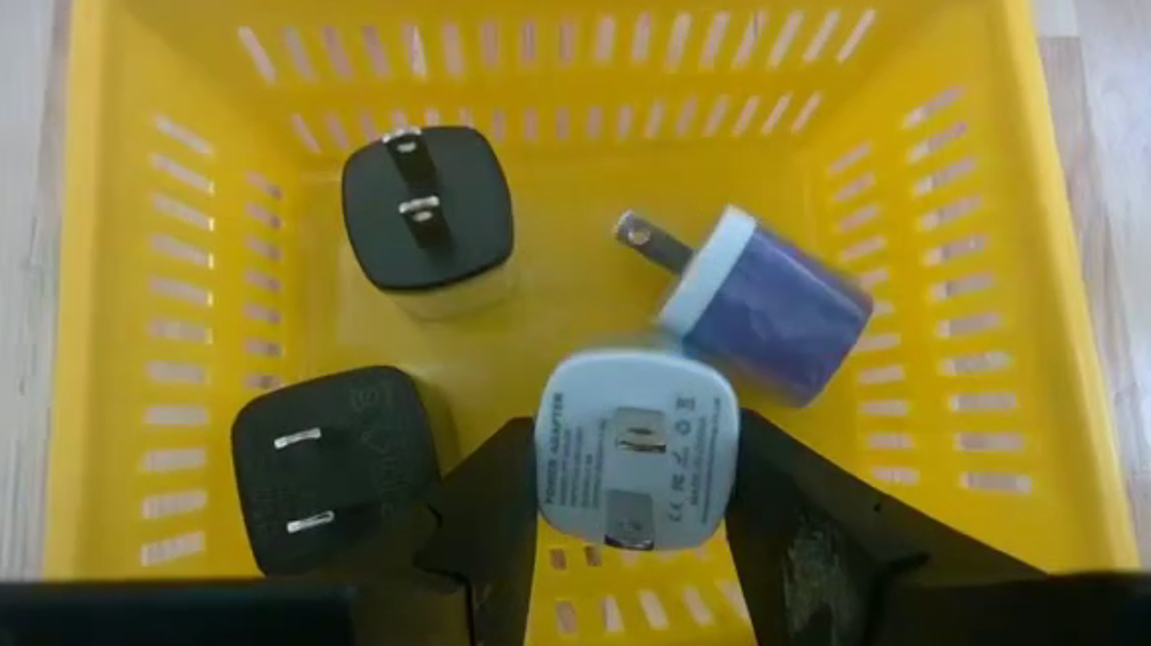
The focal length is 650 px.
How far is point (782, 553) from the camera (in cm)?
7.8
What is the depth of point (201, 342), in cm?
11.9
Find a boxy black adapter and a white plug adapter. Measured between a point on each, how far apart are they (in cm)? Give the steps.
Boxy black adapter: at (426, 201), depth ~ 11.4 cm
White plug adapter: at (639, 408), depth ~ 9.5 cm
Offset across the image ~ 4.9 cm
Depth offset = 11.4 - 9.5 = 1.9 cm
Distance = sqrt(offset across the image**2 + depth offset**2) = sqrt(4.9**2 + 1.9**2) = 5.3 cm
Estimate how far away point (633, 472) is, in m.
0.095
